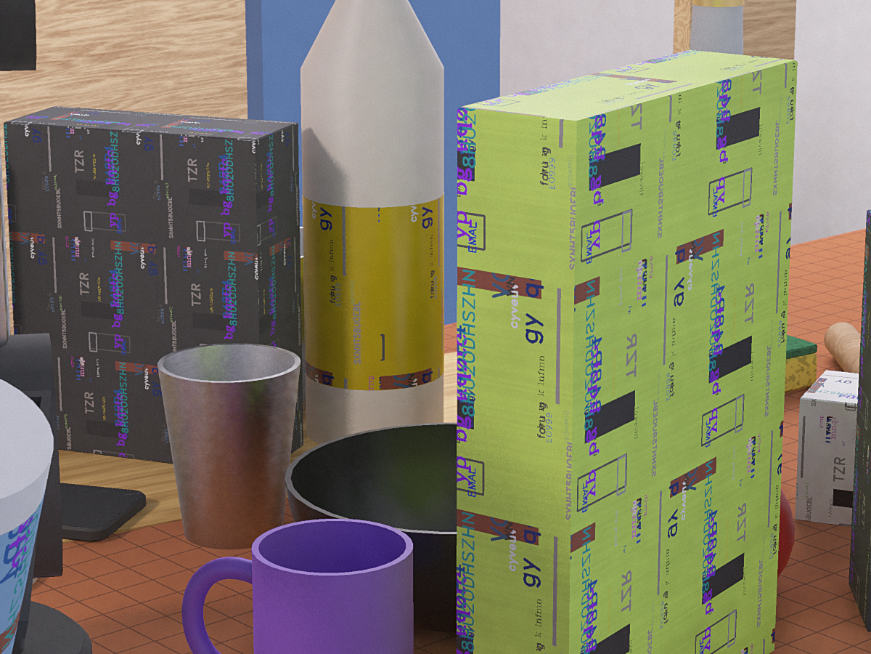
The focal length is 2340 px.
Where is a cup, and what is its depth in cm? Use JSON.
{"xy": [230, 438], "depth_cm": 126.5}
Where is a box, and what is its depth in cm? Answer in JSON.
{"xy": [624, 359], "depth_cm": 98.4}
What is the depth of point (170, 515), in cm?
134.1
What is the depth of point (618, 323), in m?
0.976
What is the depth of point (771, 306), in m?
1.093
